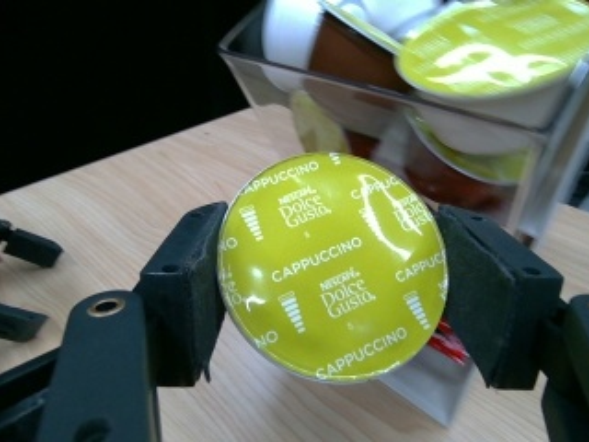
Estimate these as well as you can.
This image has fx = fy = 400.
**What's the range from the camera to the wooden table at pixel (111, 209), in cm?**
42.2 centimetres

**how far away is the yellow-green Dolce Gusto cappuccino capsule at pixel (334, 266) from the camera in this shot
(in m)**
0.078 metres

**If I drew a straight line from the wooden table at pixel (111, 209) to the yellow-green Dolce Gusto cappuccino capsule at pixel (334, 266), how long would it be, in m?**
0.399 metres

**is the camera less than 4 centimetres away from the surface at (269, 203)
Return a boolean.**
false

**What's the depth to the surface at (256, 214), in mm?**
82 millimetres

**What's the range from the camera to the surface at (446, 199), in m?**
0.155 metres

